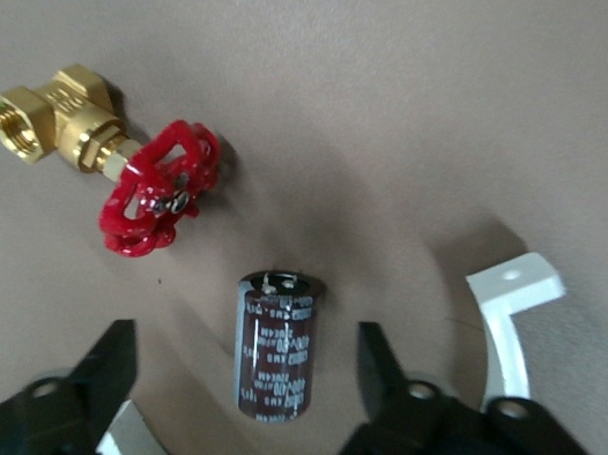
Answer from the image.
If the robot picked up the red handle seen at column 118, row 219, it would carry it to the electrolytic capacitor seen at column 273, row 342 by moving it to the right in the frame.
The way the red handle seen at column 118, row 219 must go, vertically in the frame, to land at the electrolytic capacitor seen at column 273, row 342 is down.
